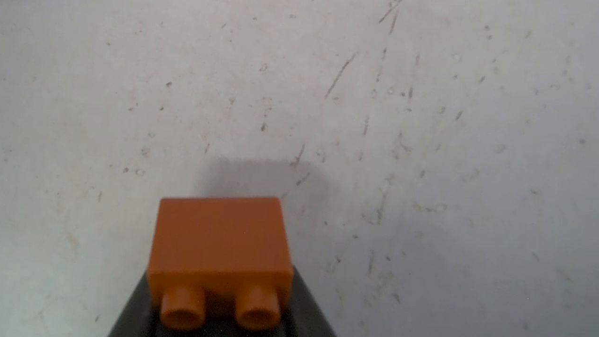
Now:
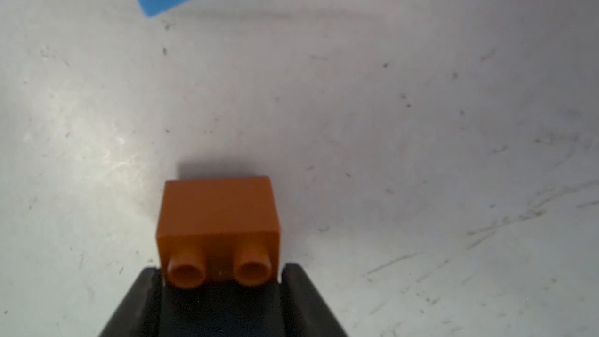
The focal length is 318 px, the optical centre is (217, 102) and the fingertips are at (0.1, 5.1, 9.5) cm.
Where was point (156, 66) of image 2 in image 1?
[90, 6]
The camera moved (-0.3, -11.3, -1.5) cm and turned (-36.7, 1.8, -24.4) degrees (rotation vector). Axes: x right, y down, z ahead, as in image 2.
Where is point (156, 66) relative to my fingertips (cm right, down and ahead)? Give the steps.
In image 1: (90, 6)
Lens distortion: small
Corrected for the turn = (90, 6) rotated by (36.7, -1.8, 24.4) degrees = (136, -431)
Parallax in y = -431 - 66 = -497 px
Pixels from centre = -431 - 102 = -533 px
Depth = (focal length * move down - pixels from centre * move ahead) / parallax = (318 * (-11.3) - (-533) * (-1.5)) / (-497) = (-3593.4 - 799.5) / (-497) = -4392.9 / (-497) = 8.8 cm
Right of the camera = (x - centre x) * depth / focal length = (156 - 217) * 8.8 / 318 = -1.7 cm
Down from the camera = (y - centre y) * depth / focal length = (66 - 102) * 8.8 / 318 = -1.0 cm
Offset = (right, down, depth) - fingertips = (-1.7, -1.0, 8.8) - (0.1, 5.1, 9.5) = (-1.8, -6.1, -0.7) cm
Between the fingers? no
